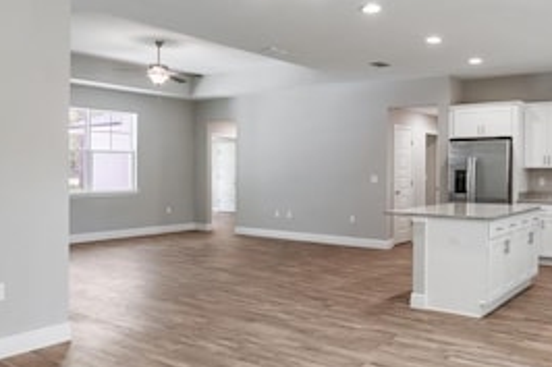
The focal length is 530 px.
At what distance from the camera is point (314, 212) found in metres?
9.81

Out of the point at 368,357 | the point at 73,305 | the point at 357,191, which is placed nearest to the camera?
the point at 368,357

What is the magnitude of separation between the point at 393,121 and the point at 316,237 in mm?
2577

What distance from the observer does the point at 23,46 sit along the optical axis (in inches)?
164

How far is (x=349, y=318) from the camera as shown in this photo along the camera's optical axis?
15.5 feet

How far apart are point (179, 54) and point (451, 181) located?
4.79 meters

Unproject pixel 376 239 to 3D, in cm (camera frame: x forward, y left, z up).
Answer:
(894, -181, -96)

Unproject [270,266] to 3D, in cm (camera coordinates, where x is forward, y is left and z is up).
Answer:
(738, -1, -114)

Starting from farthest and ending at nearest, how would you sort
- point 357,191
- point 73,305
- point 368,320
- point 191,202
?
1. point 191,202
2. point 357,191
3. point 73,305
4. point 368,320

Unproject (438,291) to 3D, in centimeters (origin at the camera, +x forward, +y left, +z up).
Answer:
(477, -156, -101)

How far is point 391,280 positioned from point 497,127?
306 cm

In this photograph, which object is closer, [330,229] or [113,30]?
[113,30]

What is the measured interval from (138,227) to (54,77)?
6610mm

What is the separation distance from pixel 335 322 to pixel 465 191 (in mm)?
4070

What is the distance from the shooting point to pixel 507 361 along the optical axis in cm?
346

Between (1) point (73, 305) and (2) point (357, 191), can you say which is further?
(2) point (357, 191)

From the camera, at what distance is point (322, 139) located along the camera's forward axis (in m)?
9.70

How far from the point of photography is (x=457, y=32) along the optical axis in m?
5.53

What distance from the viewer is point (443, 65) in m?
7.37

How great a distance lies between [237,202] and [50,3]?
6894 millimetres

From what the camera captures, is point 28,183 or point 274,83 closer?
point 28,183

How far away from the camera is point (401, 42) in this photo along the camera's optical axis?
20.2 feet

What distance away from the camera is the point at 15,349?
13.6ft
